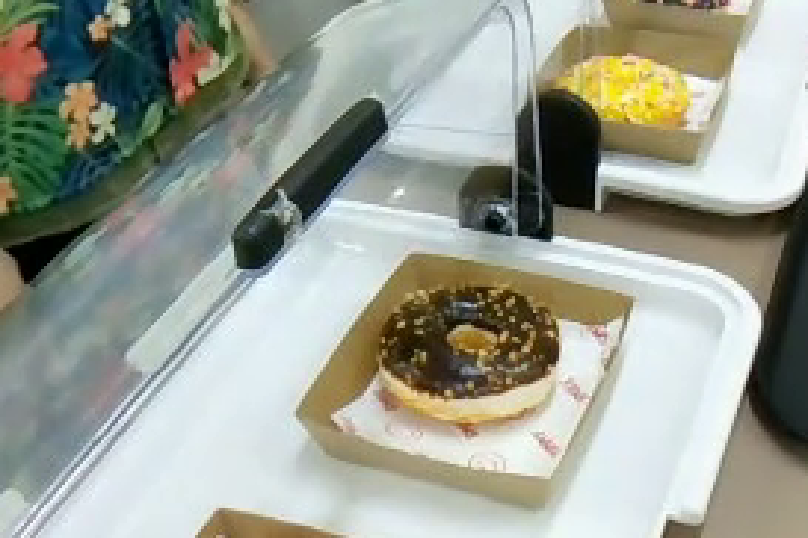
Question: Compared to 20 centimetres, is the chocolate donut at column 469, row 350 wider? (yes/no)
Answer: No.

